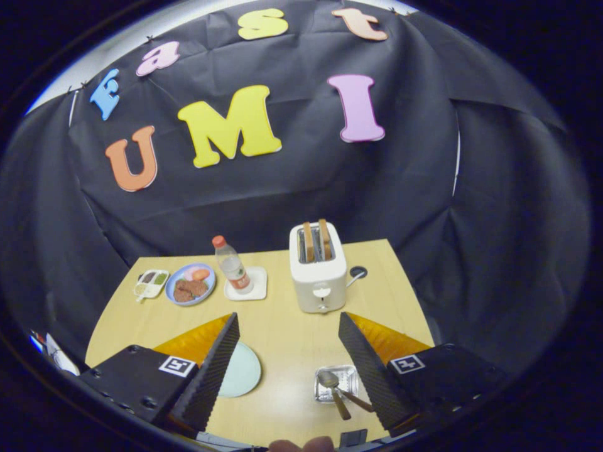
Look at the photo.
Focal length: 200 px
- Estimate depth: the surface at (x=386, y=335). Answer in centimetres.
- 10.1 centimetres
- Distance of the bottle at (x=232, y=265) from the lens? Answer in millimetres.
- 489 millimetres
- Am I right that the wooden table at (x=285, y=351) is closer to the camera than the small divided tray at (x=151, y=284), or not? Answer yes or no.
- yes
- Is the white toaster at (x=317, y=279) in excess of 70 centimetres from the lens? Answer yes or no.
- no
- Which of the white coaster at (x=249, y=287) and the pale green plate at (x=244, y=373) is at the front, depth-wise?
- the pale green plate
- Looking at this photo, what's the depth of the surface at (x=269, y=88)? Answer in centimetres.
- 52.4 centimetres
